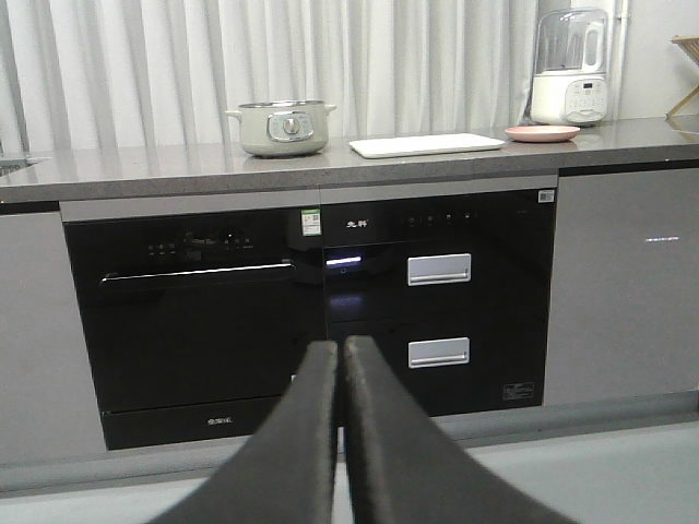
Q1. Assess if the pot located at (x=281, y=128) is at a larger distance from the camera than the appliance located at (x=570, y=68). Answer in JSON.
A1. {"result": false}

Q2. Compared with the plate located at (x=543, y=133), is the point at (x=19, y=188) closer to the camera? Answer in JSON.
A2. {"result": true}

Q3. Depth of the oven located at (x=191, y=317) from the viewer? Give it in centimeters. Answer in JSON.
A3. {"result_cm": 134.5}

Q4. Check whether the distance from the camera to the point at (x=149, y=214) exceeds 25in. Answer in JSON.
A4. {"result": true}

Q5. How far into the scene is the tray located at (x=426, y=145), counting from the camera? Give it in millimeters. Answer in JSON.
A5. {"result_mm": 1460}

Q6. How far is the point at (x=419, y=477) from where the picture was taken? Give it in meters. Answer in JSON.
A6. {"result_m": 0.069}

